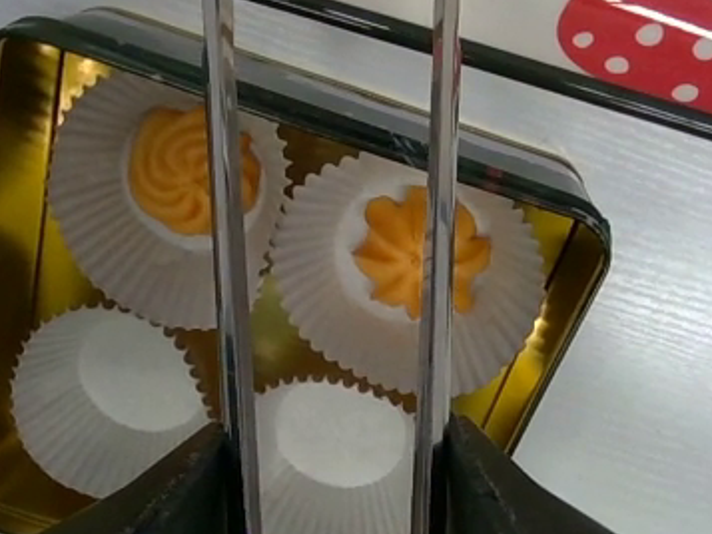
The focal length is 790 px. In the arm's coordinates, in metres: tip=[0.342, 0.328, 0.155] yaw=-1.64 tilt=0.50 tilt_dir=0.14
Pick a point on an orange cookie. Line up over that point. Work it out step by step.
Orange cookie: at (387, 258)
Going straight down, the gripper lands at: (390, 267)
Offset right in the image: about -0.001 m
Offset up in the image: about 0.003 m
Image right, in the arm's axes = (cos(yaw), sin(yaw)) = (cos(-1.64), sin(-1.64)) = (-0.069, -0.998)
Image up, in the arm's axes = (-sin(yaw), cos(yaw)) = (0.998, -0.069)
Move = offset right * image right + offset up * image up = -0.001 * (-0.069, -0.998) + 0.003 * (0.998, -0.069) = (0.003, 0.001) m
Goal = tip + move = (0.342, 0.328) + (0.003, 0.001) = (0.345, 0.329) m
Distance to move = sqrt(0.003^2 + 0.001^2) = 0.003 m
Lined up before the move (within 0.02 m)? 0.003 < 0.02, so yes
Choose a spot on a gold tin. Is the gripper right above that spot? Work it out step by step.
Gold tin: at (18, 277)
Going straight down, the gripper lands at: (390, 267)
Offset right in the image: about -0.113 m
Offset up in the image: about 0.000 m
Image right, in the arm's axes = (cos(yaw), sin(yaw)) = (cos(-1.64), sin(-1.64)) = (-0.069, -0.998)
Image up, in the arm's axes = (-sin(yaw), cos(yaw)) = (0.998, -0.069)
Move = offset right * image right + offset up * image up = -0.113 * (-0.069, -0.998) + 0.000 * (0.998, -0.069) = (0.008, 0.113) m
Goal = tip + move = (0.342, 0.328) + (0.008, 0.113) = (0.350, 0.441) m
Distance to move = sqrt(0.008^2 + 0.113^2) = 0.113 m
Lined up (within 0.02 m)? 0.113 >= 0.02, so no
